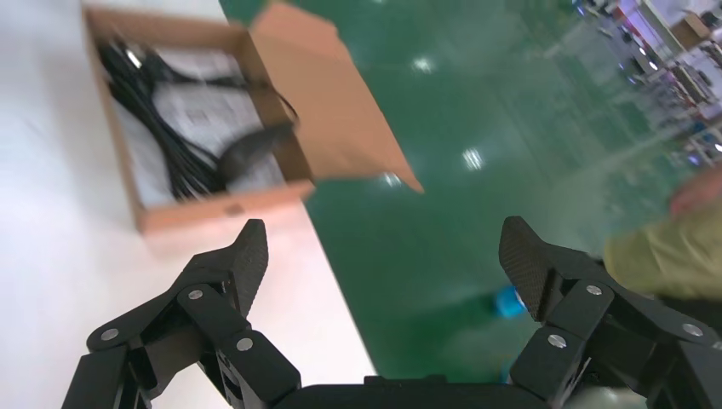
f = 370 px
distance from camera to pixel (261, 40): 51.9 centimeters
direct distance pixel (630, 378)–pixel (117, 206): 39.5 centimeters
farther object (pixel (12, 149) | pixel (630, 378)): pixel (12, 149)
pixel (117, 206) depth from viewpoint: 34.8 centimeters
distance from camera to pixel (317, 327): 40.3 centimeters
